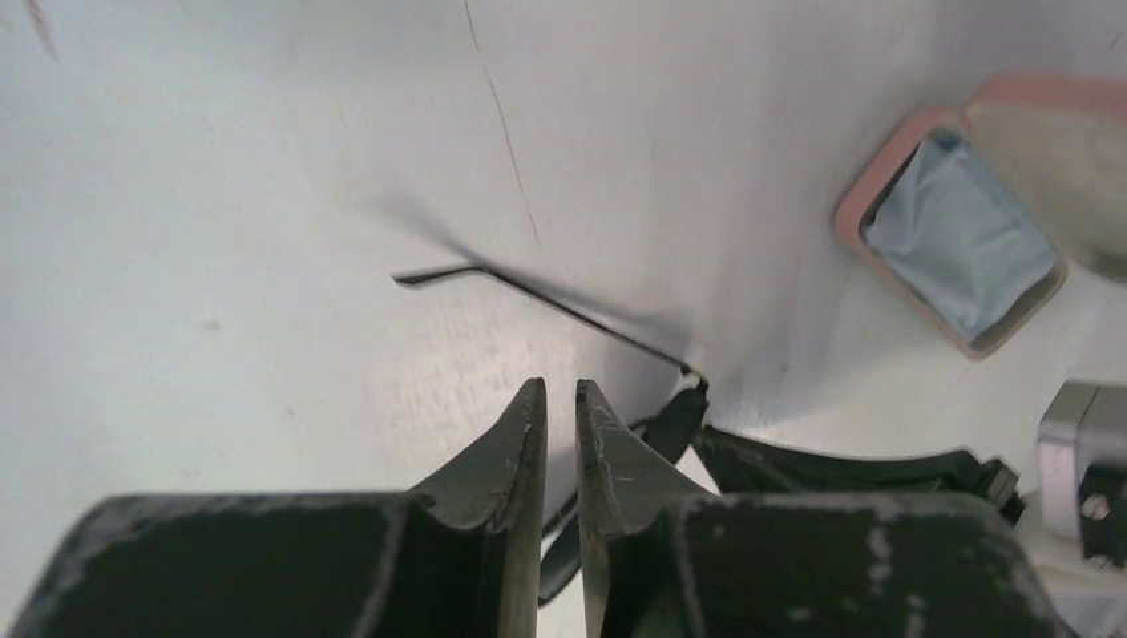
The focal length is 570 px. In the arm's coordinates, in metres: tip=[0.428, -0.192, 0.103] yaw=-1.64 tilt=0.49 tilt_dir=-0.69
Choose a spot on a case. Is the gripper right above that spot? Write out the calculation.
Case: at (917, 133)
Spot straight below the gripper: (493, 265)
Error right in the image ≈ 0.187 m
Error up in the image ≈ 0.042 m
Image right, in the arm's axes = (cos(yaw), sin(yaw)) = (cos(-1.64), sin(-1.64)) = (-0.069, -0.998)
Image up, in the arm's axes = (-sin(yaw), cos(yaw)) = (0.998, -0.069)
Move = error right × image right + error up × image up = 0.187 × (-0.069, -0.998) + 0.042 × (0.998, -0.069) = (0.029, -0.190) m
New position = tip + move = (0.428, -0.192) + (0.029, -0.190) = (0.457, -0.382) m
Length of the move = √(0.029² + (-0.190)²) = 0.192 m
Lined up (within 0.02 m)? 0.192 ≥ 0.02, so no
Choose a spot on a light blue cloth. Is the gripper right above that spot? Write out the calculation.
Light blue cloth: at (960, 237)
Spot straight below the gripper: (493, 265)
Error right in the image ≈ 0.236 m
Error up in the image ≈ -0.012 m, after correcting for the viewing angle (in raw pixels, the point is above the landing spot)
Image right, in the arm's axes = (cos(yaw), sin(yaw)) = (cos(-1.64), sin(-1.64)) = (-0.069, -0.998)
Image up, in the arm's axes = (-sin(yaw), cos(yaw)) = (0.998, -0.069)
Move = error right × image right + error up × image up = 0.236 × (-0.069, -0.998) + (-0.012) × (0.998, -0.069) = (-0.028, -0.235) m
New position = tip + move = (0.428, -0.192) + (-0.028, -0.235) = (0.400, -0.427) m
Length of the move = √((-0.028)² + (-0.235)²) = 0.237 m
Lined up (within 0.02 m)? 0.237 ≥ 0.02, so no
